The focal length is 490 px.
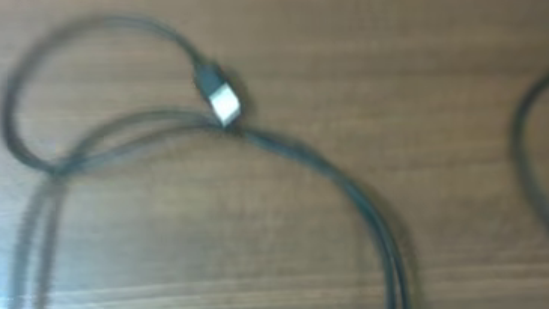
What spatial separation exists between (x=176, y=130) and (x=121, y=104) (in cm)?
3.3

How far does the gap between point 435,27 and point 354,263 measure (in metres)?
0.129

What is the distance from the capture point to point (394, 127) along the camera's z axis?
0.230 metres

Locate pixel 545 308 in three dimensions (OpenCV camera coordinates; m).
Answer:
(0.111, 0.063, 0.193)

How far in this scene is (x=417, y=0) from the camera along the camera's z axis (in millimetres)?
257

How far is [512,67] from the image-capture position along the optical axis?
0.778 feet

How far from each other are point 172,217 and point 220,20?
109 millimetres

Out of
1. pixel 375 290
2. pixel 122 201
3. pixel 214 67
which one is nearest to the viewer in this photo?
pixel 375 290

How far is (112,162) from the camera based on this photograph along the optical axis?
0.773 ft

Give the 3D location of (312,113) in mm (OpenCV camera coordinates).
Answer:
(18, -20, 236)

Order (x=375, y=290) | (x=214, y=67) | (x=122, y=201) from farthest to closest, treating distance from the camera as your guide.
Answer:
1. (x=214, y=67)
2. (x=122, y=201)
3. (x=375, y=290)

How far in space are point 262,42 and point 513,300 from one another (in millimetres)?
168

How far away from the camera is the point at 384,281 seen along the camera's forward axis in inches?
8.00

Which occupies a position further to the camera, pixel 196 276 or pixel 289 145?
pixel 289 145

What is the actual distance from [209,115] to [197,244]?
0.210ft

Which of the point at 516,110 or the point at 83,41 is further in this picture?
the point at 83,41

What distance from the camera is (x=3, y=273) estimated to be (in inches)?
8.60

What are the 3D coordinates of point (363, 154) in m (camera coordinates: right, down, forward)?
(0.041, 0.000, 0.226)

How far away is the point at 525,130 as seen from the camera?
224 mm

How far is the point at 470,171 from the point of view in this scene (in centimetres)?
21.9

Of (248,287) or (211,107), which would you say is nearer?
(248,287)

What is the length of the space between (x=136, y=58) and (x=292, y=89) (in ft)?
0.276

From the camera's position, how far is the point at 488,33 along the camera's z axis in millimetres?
246
